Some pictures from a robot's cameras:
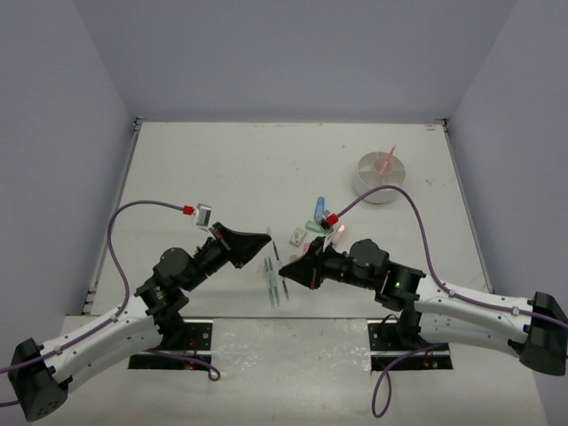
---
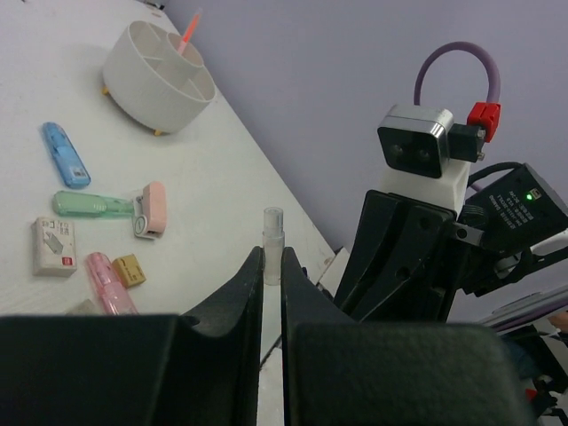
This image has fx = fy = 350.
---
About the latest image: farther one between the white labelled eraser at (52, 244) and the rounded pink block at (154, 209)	the rounded pink block
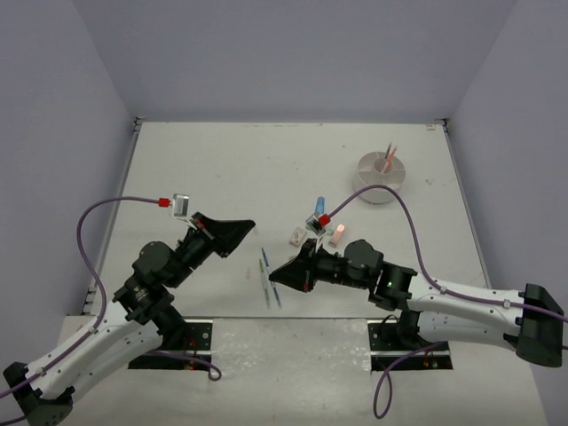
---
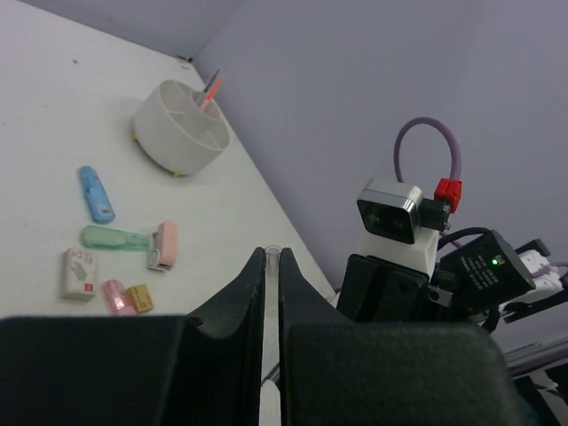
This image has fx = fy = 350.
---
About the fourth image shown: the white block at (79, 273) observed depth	364 millimetres
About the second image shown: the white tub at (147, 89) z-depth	459 millimetres
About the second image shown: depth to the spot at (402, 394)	31 millimetres
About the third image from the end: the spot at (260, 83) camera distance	807 millimetres
